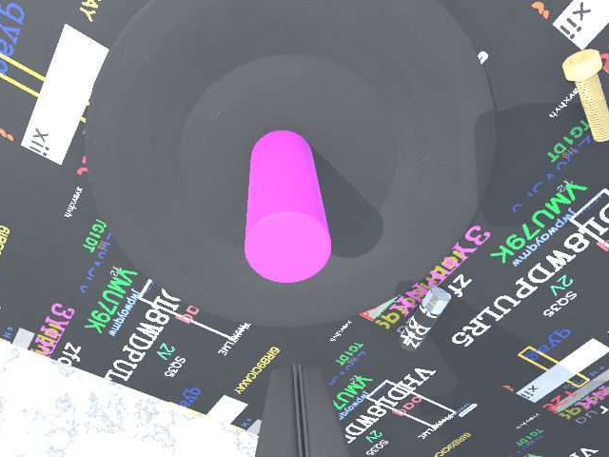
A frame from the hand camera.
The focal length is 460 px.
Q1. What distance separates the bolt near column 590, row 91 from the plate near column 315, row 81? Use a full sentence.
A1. Measured in 3D, the distance from the bolt near column 590, row 91 to the plate near column 315, row 81 is 5.5 inches.

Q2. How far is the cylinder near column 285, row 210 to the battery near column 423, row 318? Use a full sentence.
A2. The distance separating the cylinder near column 285, row 210 and the battery near column 423, row 318 is roughly 7.2 inches.

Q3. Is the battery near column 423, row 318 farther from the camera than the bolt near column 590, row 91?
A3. yes

